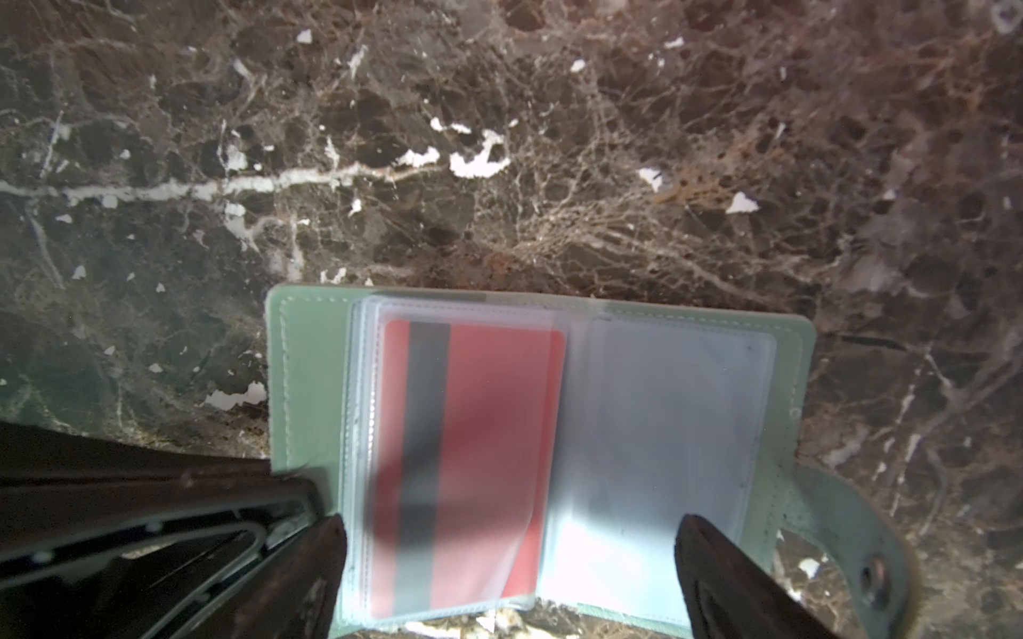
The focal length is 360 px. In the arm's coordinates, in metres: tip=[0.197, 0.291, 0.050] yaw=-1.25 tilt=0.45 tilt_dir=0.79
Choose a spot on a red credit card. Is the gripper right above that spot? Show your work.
Red credit card: pixel (470, 382)
Going straight down, the gripper lands at: (515, 503)
Offset right in the image ≈ -0.011 m
Offset up in the image ≈ 0.036 m
Image right, in the arm's axes = (cos(yaw), sin(yaw)) = (cos(-1.25), sin(-1.25)) = (0.315, -0.949)
Image up, in the arm's axes = (-sin(yaw), cos(yaw)) = (0.949, 0.315)
Move = offset right × image right + offset up × image up = -0.011 × (0.315, -0.949) + 0.036 × (0.949, 0.315) = (0.031, 0.022) m
New position = tip + move = (0.197, 0.291) + (0.031, 0.022) = (0.228, 0.313) m
Distance to move = √(0.031² + 0.022²) = 0.038 m
Lined up (within 0.02 m)? 0.038 ≥ 0.02, so no
